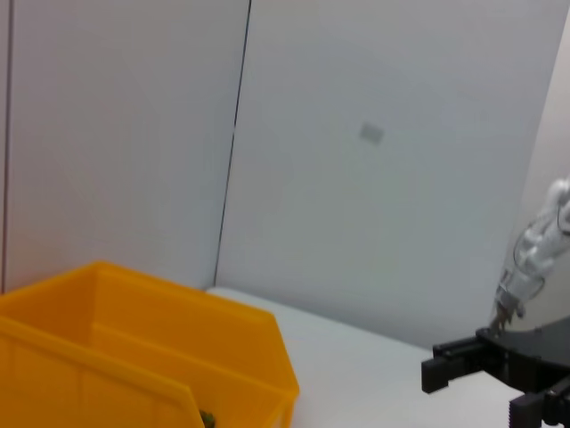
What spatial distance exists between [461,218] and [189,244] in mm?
369

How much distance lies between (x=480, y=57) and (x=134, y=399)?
1.861 ft

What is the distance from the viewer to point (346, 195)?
2.501ft

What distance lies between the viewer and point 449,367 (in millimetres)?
341

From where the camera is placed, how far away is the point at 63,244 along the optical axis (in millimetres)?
505

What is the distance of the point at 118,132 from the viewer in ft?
1.796

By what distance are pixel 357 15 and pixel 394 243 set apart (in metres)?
0.309

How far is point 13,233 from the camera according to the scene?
0.446 metres

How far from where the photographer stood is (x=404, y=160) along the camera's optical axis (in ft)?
2.395

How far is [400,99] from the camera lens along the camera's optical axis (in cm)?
71.7

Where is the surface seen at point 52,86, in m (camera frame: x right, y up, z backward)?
(-0.188, 0.108, -0.454)

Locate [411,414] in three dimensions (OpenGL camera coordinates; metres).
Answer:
(0.137, -0.204, -0.565)

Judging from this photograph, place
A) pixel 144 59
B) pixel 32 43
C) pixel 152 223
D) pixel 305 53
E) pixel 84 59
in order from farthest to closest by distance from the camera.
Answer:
pixel 305 53
pixel 152 223
pixel 144 59
pixel 84 59
pixel 32 43

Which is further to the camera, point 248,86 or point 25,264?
point 248,86

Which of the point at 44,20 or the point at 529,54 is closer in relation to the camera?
the point at 44,20

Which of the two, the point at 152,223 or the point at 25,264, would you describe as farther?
the point at 152,223

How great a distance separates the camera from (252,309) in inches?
18.21

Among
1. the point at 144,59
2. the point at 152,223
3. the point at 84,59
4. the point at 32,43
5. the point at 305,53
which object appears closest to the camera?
the point at 32,43

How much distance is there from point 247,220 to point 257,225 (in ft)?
0.059

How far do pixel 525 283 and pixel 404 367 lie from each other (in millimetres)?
1276

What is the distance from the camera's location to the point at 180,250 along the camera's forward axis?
727 mm

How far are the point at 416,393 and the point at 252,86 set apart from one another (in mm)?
459

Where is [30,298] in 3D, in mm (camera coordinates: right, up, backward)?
(-199, -65, -438)
